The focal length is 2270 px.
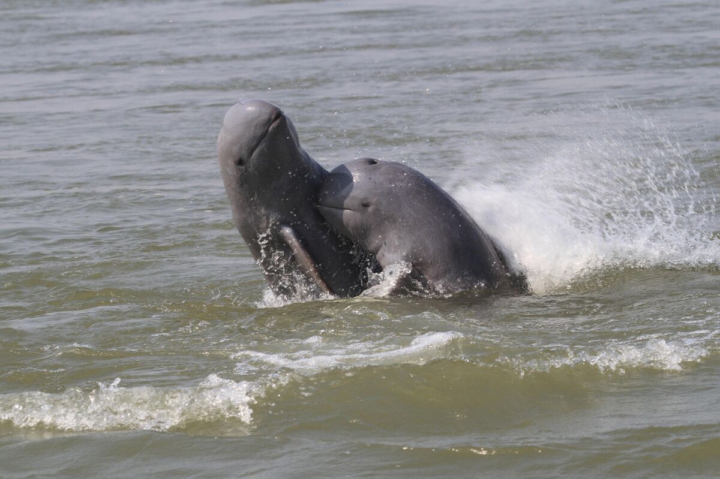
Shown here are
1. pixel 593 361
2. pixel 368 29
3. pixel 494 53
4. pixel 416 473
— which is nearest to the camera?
pixel 416 473

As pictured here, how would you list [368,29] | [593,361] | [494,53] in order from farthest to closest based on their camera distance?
[368,29] > [494,53] > [593,361]

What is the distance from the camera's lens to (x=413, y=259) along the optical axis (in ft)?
57.0

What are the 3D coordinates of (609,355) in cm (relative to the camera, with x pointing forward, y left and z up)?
(1385, -152, -71)

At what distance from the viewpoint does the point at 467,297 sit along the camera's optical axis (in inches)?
682

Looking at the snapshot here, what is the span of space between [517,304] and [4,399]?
511 cm

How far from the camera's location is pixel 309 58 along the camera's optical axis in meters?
44.7

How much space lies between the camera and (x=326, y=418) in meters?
12.6

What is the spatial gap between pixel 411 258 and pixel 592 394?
15.4ft

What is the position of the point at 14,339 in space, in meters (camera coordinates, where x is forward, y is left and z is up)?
(16.03, 2.44, -0.71)

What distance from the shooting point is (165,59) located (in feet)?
151

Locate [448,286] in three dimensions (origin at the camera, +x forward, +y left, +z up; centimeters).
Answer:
(1737, -68, -36)

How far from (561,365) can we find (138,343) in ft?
11.5

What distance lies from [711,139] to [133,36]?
2506 cm

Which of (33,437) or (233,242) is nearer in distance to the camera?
(33,437)

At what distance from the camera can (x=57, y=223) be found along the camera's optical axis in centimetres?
2430

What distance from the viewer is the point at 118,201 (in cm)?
2619

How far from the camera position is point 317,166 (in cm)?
1800

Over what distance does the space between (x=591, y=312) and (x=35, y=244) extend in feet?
25.3

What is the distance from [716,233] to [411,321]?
6.78 meters

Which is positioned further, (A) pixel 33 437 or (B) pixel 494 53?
(B) pixel 494 53

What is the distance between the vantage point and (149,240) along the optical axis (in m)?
22.9

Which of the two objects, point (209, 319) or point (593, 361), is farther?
point (209, 319)
